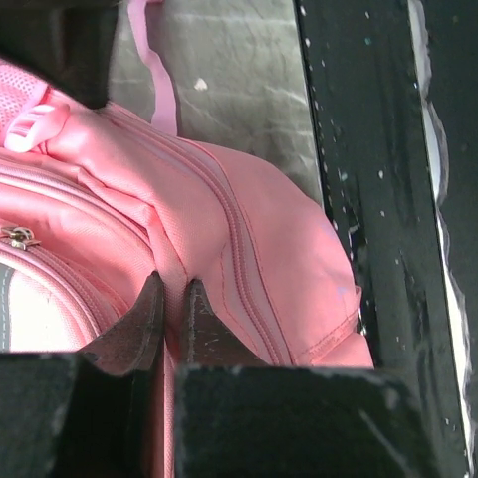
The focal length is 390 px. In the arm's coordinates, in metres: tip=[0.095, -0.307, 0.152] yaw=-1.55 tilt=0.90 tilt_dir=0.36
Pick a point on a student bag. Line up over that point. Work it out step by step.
Student bag: pixel (208, 199)
Going straight down, the gripper lands at: (266, 257)
Offset right in the picture ≈ 0.002 m
Offset up in the picture ≈ 0.035 m
Picture right, in the arm's axes = (cos(yaw), sin(yaw)) = (cos(-1.55), sin(-1.55)) = (0.021, -1.000)
Picture up, in the arm's axes = (-sin(yaw), cos(yaw)) = (1.000, 0.021)
Move = offset right × picture right + offset up × picture up = 0.002 × (0.021, -1.000) + 0.035 × (1.000, 0.021) = (0.035, -0.001) m
Goal = tip + move = (0.095, -0.307) + (0.035, -0.001) = (0.130, -0.308) m
Distance to move = √(0.035² + (-0.001)²) = 0.035 m
Lined up already (within 0.02 m)? 0.035 ≥ 0.02, so no
